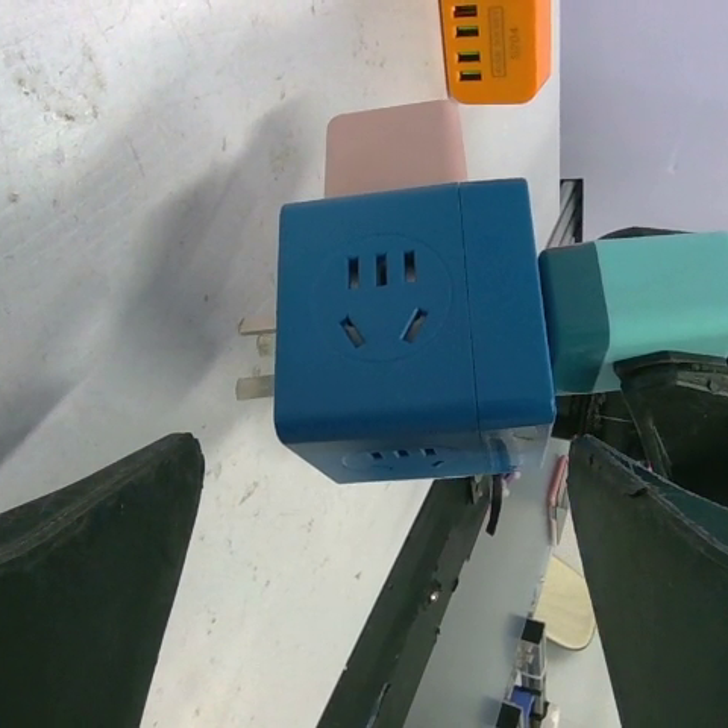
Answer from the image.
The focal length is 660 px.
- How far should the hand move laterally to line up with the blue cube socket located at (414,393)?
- 0.3 inches to the right.
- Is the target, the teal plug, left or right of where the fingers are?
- Looks like right.
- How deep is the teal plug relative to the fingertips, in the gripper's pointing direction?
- Approx. 0.9 inches.
